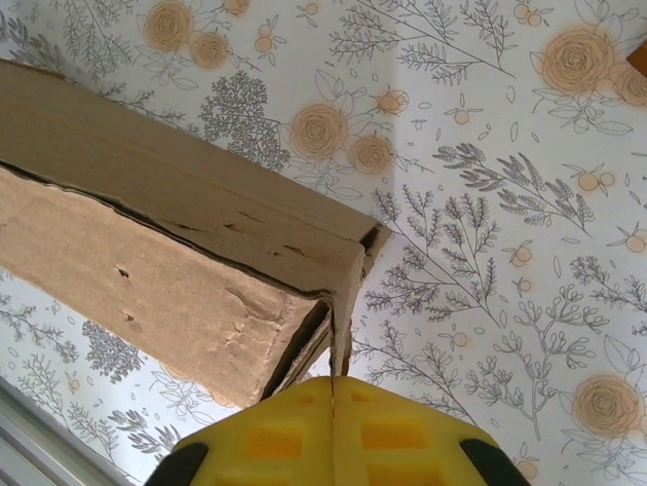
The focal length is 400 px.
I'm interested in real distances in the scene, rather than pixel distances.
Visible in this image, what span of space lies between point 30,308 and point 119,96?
7.50 inches

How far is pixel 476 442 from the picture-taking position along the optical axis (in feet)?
0.206

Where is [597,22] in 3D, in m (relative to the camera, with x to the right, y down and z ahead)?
(0.173, -0.140, 0.250)

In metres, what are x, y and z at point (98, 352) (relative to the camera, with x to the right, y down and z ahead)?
(-0.181, 0.088, 0.320)

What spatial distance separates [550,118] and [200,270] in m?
0.246

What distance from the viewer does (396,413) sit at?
72mm

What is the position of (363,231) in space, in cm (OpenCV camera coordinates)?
(2.5, -0.7, 25.4)

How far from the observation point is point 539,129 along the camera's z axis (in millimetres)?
257

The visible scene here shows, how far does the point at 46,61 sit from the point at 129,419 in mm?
299

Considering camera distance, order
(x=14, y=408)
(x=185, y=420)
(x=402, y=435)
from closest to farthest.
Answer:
(x=402, y=435), (x=185, y=420), (x=14, y=408)

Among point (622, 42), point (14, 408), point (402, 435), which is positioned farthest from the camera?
point (14, 408)

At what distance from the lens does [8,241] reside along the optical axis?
0.144 m

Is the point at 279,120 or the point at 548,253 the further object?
the point at 279,120

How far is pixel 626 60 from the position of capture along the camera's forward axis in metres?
0.247

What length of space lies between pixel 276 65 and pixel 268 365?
0.783ft

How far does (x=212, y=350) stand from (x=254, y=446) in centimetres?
5.7

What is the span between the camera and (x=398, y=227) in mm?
274

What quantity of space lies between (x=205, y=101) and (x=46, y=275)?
19.9cm

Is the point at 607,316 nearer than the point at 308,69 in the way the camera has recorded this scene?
Yes

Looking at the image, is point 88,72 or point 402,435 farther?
point 88,72

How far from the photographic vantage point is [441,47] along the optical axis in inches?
10.57

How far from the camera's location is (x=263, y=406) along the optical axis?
0.076 meters

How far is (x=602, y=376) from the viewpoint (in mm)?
249
